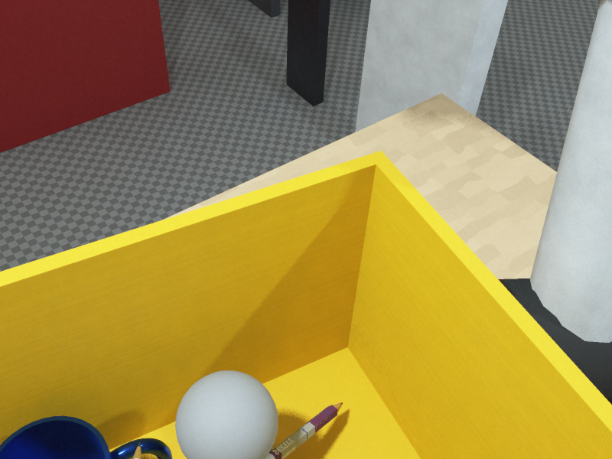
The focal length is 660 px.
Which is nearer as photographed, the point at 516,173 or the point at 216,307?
the point at 216,307

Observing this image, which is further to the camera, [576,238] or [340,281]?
[340,281]

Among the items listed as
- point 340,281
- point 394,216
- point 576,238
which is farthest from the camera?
point 340,281

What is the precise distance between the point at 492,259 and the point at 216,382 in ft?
1.20

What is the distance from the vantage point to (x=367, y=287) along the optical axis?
0.51 meters

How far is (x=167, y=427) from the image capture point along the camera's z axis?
0.53 metres

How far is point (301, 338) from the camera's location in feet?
1.78

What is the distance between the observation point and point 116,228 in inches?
76.55

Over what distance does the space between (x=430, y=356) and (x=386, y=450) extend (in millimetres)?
118

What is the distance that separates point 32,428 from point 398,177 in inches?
11.14

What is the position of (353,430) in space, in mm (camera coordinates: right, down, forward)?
(38, 164, 538)

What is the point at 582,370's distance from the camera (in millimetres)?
430

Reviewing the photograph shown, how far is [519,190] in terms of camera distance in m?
0.75

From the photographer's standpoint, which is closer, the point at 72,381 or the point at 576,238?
the point at 576,238

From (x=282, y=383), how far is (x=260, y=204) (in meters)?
0.21

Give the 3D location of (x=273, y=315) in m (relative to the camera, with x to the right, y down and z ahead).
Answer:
(-0.025, 0.065, 0.500)

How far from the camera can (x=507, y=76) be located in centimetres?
258.6

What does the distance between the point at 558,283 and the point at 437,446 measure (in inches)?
6.14

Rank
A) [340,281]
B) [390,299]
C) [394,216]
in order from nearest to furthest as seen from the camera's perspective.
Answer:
[394,216]
[390,299]
[340,281]

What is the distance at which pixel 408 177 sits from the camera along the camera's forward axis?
0.76 meters

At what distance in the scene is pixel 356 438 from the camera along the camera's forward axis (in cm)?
53.3

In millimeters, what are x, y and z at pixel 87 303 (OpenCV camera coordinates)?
(-131, 44, 394)

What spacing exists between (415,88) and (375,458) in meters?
1.42
